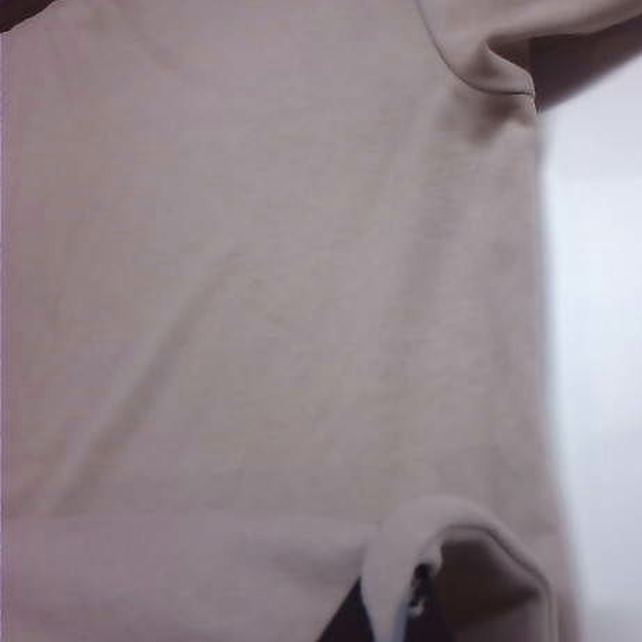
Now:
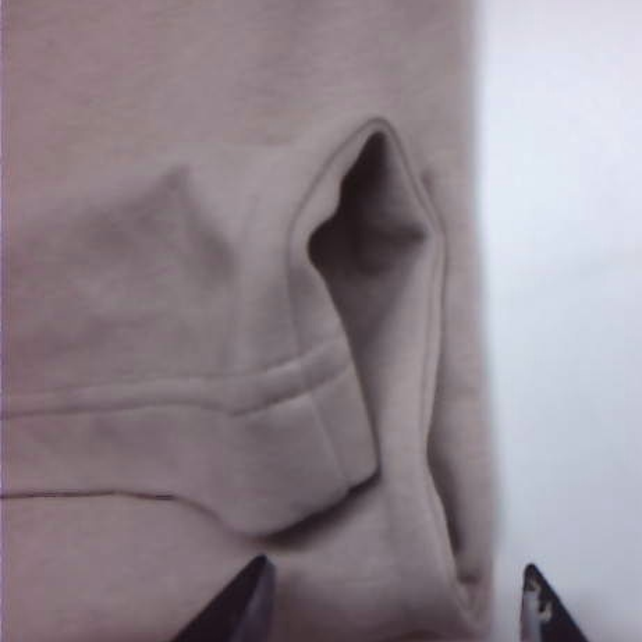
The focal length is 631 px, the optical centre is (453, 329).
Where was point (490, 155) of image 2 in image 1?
[561, 346]
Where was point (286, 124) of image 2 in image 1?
[416, 331]
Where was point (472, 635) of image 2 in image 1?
out of view
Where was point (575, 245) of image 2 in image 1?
[628, 411]
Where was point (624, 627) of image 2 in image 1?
out of view
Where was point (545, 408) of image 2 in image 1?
[614, 539]
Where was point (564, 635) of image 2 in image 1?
on the gripper
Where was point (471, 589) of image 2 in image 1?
out of view
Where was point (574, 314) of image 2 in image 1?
[631, 463]
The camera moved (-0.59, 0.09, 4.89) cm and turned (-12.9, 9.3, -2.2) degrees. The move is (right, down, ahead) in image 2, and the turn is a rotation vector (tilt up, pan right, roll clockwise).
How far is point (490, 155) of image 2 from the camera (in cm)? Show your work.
Match in image 1: (561, 346)
Lens distortion: small
With the camera's turn undone = (561, 346) rotated by (12.9, -9.3, 2.2) degrees = (460, 205)
Disparity in y = 205 - 155 = 50 px
Pixels from centre = 205 - 329 = -124 px
Depth = (focal length × move down - pixels from centre × move ahead) / disparity = (631 × 0.09 - (-124) × 4.89) / 50 = (56.79 - (-606.36)) / 50 = 663.15 / 50 = 13.3 cm
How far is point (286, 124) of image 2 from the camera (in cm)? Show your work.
Match in image 1: (416, 331)
Lens distortion: small
With the camera's turn undone = (416, 331) rotated by (12.9, -9.3, 2.2) degrees = (311, 181)
Disparity in y = 181 - 124 = 57 px
Pixels from centre = 181 - 329 = -148 px
Depth = (focal length × move down - pixels from centre × move ahead) / disparity = (631 × 0.09 - (-148) × 4.89) / 57 = (56.79 - (-723.72)) / 57 = 780.51 / 57 = 13.7 cm
